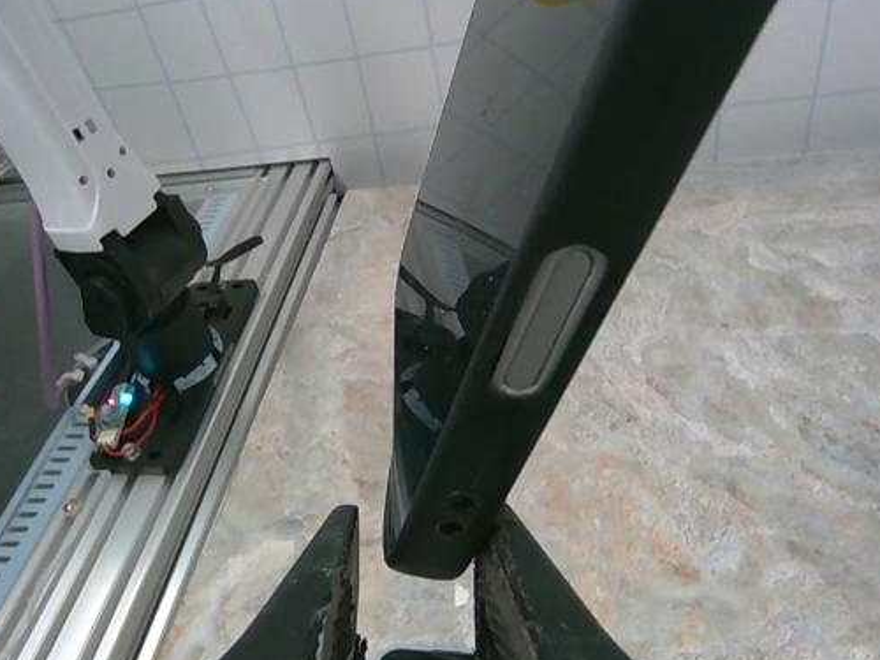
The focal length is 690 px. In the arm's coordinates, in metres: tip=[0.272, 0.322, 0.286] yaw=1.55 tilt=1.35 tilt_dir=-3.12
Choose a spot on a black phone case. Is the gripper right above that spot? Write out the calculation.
Black phone case: at (629, 97)
Where the gripper would land: (421, 541)
Offset right in the image ≈ 0.026 m
Offset up in the image ≈ -0.002 m
Image right, in the arm's axes = (cos(yaw), sin(yaw)) = (cos(1.55), sin(1.55)) = (0.021, 1.000)
Image up, in the arm's axes = (-sin(yaw), cos(yaw)) = (-1.000, 0.021)
Move = offset right · image right + offset up · image up = 0.026 · (0.021, 1.000) + (-0.002) · (-1.000, 0.021) = (0.003, 0.026) m
Target = tip + move = (0.272, 0.322) + (0.003, 0.026) = (0.275, 0.348) m
Distance to move = √(0.003² + 0.026²) = 0.026 m
Lined up (within 0.02 m)? 0.026 ≥ 0.02, so no
